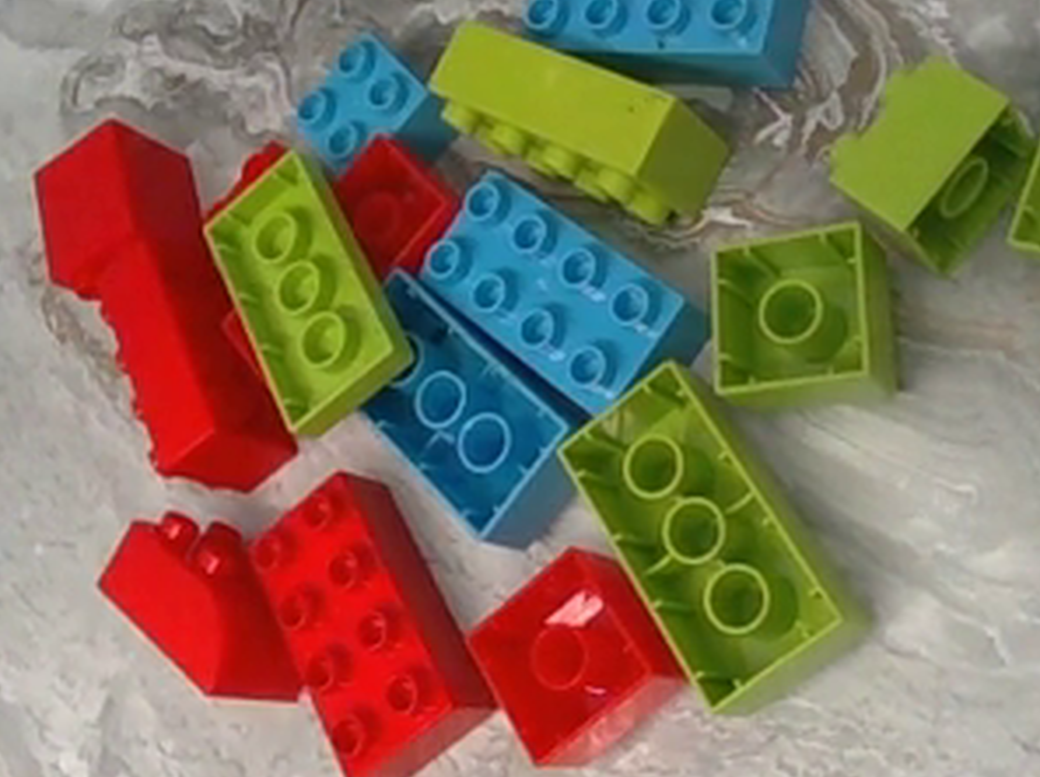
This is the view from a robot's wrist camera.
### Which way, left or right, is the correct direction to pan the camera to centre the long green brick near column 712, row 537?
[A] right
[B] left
[A]

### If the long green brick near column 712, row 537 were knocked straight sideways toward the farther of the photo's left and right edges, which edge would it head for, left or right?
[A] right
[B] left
[B]

